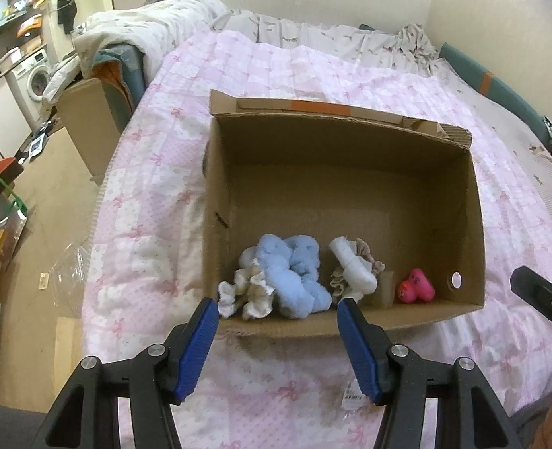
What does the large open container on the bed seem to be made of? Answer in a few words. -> Brown cardboard
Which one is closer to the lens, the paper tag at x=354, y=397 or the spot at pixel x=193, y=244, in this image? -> paper tag at x=354, y=397
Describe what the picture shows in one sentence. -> An open box holding a few small items, including a blue scrunchie and a small pink object, sits on a bed with a pink and white patterned cover, with black gripper fingers reaching in from the bottom of the view.
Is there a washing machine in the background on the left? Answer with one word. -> Yes
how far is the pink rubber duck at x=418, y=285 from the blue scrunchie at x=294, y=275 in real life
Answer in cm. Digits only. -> 15.3
